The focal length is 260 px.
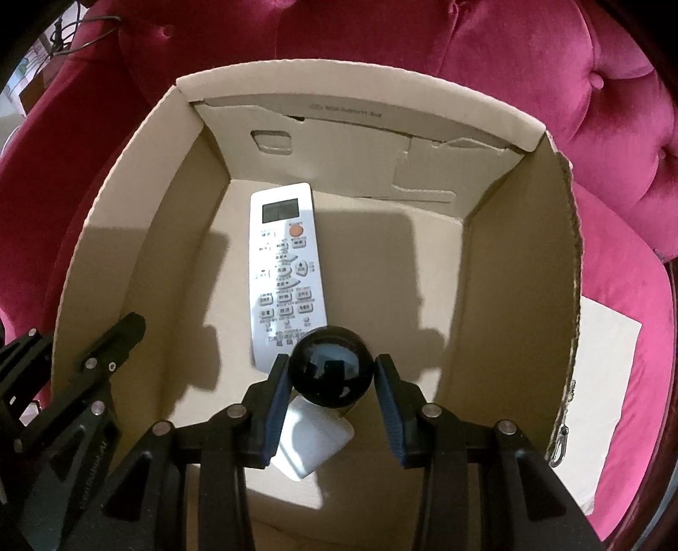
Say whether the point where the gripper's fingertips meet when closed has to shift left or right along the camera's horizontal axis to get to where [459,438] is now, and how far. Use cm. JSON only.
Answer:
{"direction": "right", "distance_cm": 3.5}

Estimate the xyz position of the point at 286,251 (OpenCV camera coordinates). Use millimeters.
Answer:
(-31, -27, 164)

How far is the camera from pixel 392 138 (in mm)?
126

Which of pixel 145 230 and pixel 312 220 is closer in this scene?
pixel 145 230

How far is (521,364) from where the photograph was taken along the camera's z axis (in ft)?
0.29

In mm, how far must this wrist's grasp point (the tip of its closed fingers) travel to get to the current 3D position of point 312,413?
35

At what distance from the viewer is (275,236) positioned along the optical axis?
0.553 feet

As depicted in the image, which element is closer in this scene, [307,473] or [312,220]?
[307,473]

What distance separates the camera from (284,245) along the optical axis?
6.51 inches

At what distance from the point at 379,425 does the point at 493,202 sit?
0.540ft

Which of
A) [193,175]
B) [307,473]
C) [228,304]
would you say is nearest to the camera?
[307,473]

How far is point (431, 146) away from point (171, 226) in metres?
0.17

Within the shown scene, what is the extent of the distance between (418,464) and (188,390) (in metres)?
0.17

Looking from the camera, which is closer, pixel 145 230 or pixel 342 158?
pixel 145 230

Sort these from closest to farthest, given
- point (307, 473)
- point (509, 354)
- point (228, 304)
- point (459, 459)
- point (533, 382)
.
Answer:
point (459, 459), point (533, 382), point (509, 354), point (307, 473), point (228, 304)

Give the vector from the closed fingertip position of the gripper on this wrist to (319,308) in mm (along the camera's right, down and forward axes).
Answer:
(-10, -27, 22)

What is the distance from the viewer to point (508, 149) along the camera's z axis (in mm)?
100

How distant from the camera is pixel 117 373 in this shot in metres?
0.11

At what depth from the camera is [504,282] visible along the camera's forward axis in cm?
11.7

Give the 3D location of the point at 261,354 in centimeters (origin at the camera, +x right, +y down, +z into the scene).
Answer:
(-4.3, 3.6, 14.6)

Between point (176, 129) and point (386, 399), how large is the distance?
0.599 feet

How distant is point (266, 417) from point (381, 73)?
0.14 meters

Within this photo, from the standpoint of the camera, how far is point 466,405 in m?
0.13

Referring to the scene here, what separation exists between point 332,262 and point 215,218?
0.351 ft

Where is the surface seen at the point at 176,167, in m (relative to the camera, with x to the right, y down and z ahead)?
(-0.096, -0.076, 0.125)

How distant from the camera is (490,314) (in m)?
0.13

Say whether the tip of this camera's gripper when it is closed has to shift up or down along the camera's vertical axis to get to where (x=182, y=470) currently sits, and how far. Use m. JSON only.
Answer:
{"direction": "down", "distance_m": 0.017}
